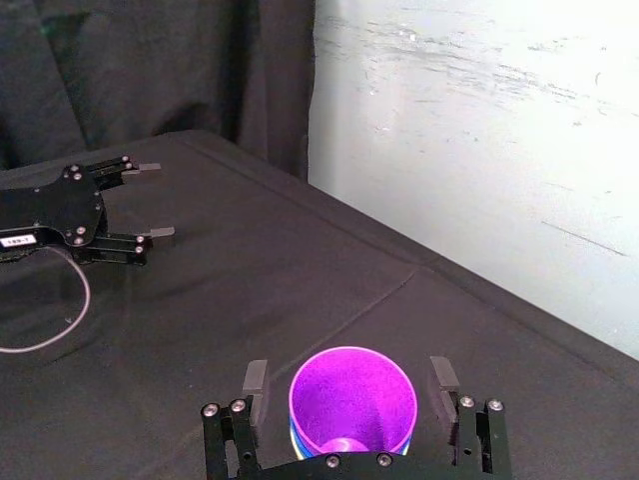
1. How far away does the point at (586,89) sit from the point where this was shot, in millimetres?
510 millimetres
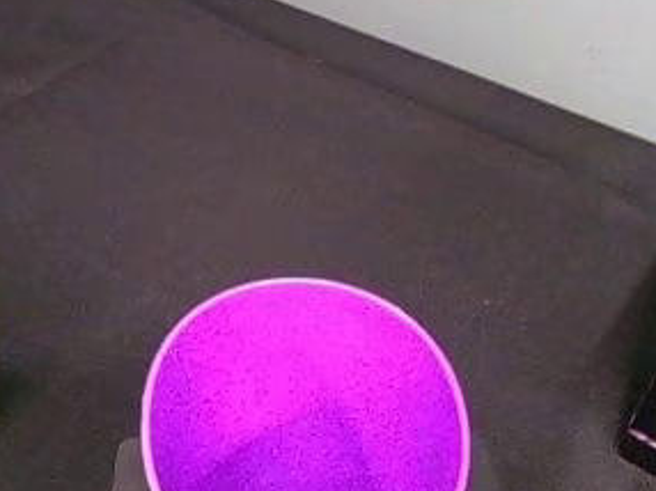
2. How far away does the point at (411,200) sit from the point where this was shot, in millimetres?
332 millimetres
